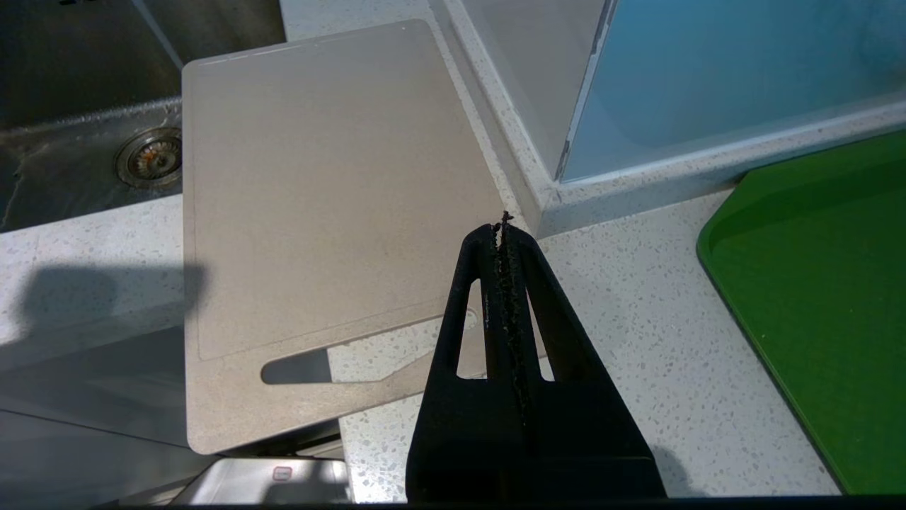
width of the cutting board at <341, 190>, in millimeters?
~247 mm
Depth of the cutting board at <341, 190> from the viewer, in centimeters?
~37.4 cm
